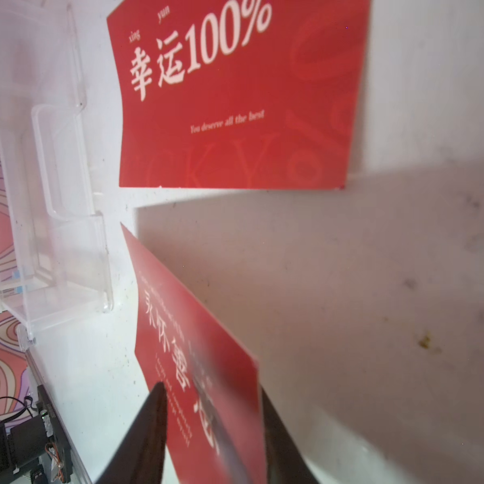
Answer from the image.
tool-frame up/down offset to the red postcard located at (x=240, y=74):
9.4 cm up
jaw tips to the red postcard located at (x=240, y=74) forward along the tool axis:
5.3 cm
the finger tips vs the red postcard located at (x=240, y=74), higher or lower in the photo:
lower
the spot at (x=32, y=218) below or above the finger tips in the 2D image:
above
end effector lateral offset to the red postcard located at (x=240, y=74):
1.1 cm to the right
